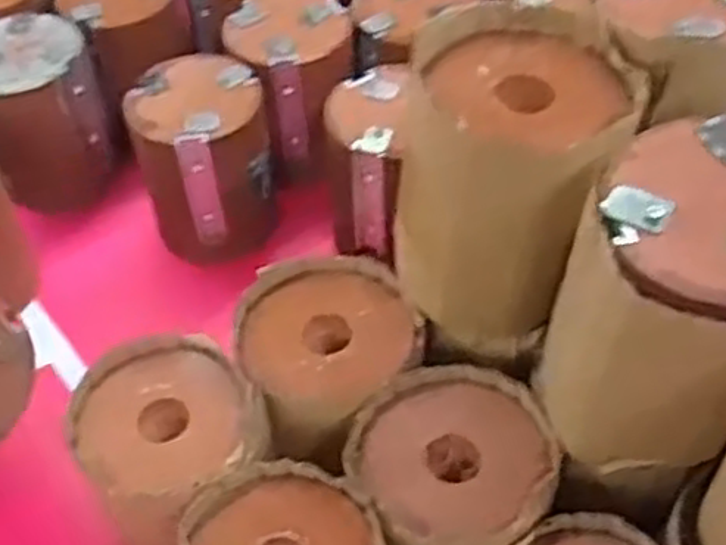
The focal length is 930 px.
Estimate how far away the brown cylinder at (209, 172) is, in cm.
57.3
